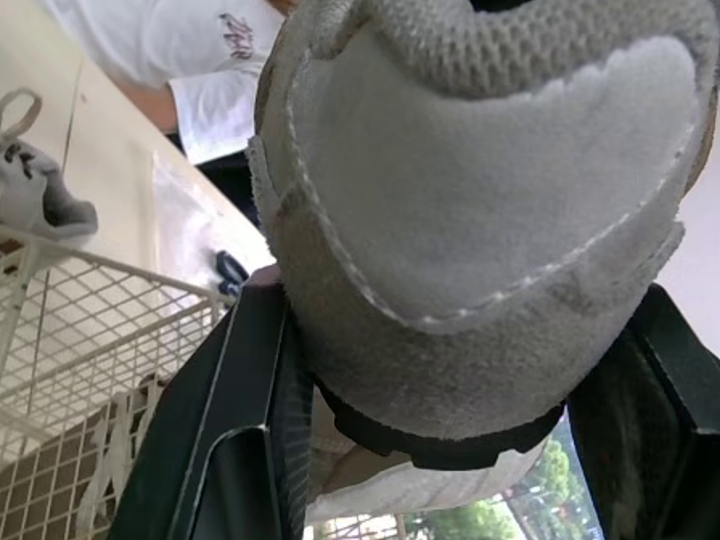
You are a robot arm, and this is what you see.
Estimate how far from the lens the spot at (95,220) is. Report lengths in centimetres. Digits only.
43.4
Identify the one closer to the camera: the spot at (81,85) or the spot at (415,57).
spot at (415,57)
What's the spatial distance between the spot at (335,85) and the spot at (81,85)? Report lengths in centimetres. Digits only.
60.4
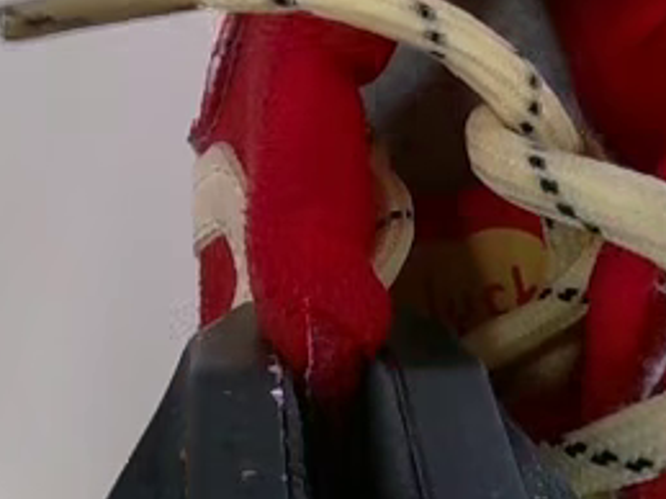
Estimate how far from the lens the spot at (330,93) is. Report lengths in centimetres. Digits only.
8.7
What's the spatial distance between the spot at (572,394) and the spot at (621,14)? Report lengths in centimetres. Digits only.
3.7
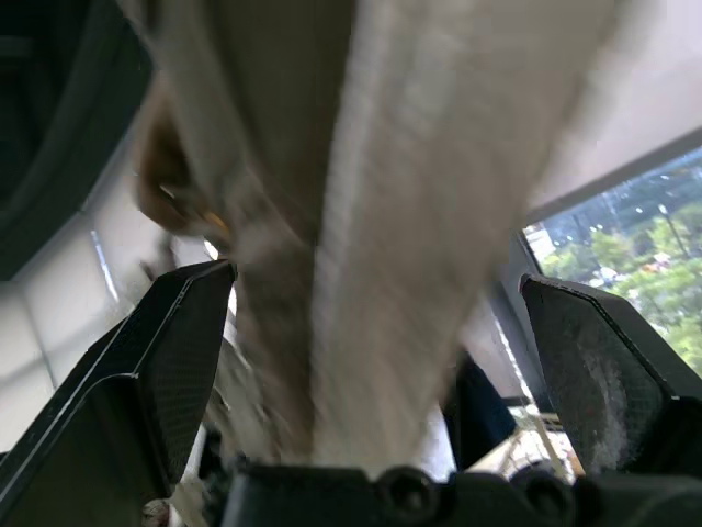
Estimate how far from the lens the spot at (619,412) is. Report lengths in centimetres. Digits only.
7.2
What's the spatial distance between the spot at (113,473) and the spot at (149,389)? Report lengths in centimetres. Digits only.
1.3
